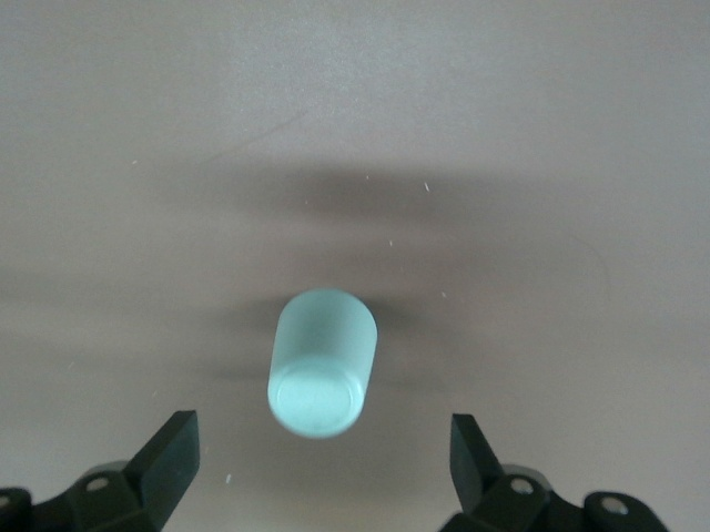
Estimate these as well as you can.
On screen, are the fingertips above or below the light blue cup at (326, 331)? In the 2D image, the fingertips are below the light blue cup at (326, 331).
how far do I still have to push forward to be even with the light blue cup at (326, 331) Around 4.3 inches forward.
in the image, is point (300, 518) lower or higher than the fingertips In the image, point (300, 518) appears lower than the fingertips.
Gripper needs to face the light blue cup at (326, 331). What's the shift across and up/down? The move is 0.3 inches left and 0.3 inches up.
